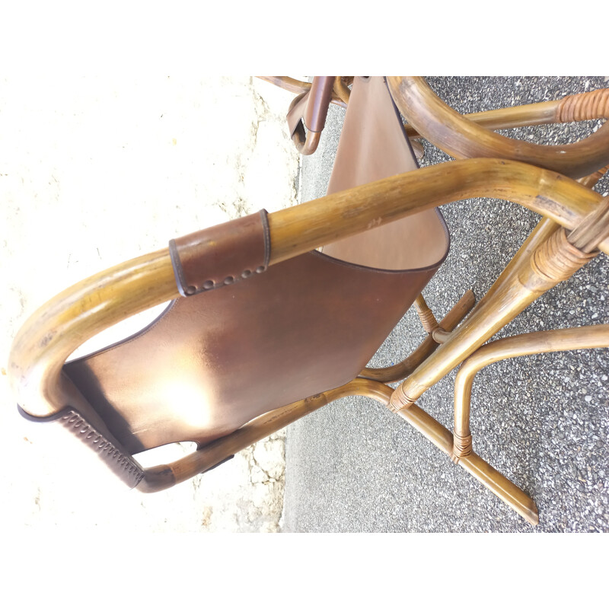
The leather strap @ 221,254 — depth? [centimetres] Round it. 66
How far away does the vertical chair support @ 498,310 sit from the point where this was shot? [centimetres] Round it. 92
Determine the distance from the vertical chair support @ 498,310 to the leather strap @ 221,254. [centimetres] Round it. 48
